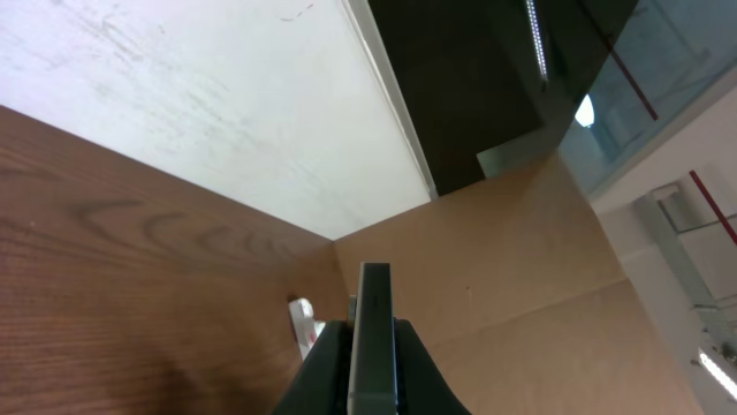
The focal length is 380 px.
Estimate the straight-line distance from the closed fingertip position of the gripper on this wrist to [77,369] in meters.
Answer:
0.395

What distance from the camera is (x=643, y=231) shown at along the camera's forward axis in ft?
9.818

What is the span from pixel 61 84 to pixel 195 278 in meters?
0.295

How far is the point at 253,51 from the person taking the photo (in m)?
0.423

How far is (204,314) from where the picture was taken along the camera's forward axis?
545 millimetres

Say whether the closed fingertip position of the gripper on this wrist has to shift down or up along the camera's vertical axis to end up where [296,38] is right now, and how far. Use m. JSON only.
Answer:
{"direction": "up", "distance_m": 0.227}

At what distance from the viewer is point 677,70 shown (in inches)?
99.89

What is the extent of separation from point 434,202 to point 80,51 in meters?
0.977

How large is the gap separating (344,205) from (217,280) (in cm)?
44.1

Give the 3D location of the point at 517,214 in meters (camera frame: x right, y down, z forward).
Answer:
(0.432, 0.021, 1.102)

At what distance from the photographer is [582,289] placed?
100.6cm

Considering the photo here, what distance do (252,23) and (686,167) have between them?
2.834 meters

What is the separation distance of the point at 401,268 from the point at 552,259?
436 millimetres

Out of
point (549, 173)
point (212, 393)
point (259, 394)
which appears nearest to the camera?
point (212, 393)

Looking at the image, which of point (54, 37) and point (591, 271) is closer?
point (54, 37)

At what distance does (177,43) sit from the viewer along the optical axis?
1.244 ft

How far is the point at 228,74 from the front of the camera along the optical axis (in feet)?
1.447

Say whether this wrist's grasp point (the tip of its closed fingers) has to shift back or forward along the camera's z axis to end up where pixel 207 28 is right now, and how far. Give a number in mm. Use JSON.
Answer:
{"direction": "forward", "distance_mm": 280}

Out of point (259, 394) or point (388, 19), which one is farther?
point (259, 394)

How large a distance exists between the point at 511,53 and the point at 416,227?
620mm

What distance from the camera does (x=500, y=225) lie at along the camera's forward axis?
3.645 feet

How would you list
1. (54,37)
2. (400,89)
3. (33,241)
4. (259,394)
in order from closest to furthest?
1. (54,37)
2. (33,241)
3. (259,394)
4. (400,89)

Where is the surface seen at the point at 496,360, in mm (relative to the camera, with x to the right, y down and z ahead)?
(347, 421, 1029)

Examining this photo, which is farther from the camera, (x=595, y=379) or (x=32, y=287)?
(x=595, y=379)

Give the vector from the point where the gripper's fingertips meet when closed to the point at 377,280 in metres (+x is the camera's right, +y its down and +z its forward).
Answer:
(0.003, -0.015, 0.003)

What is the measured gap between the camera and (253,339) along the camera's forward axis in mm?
636

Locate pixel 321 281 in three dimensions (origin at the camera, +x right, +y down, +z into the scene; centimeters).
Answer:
(-13.8, 20.7, 104.9)
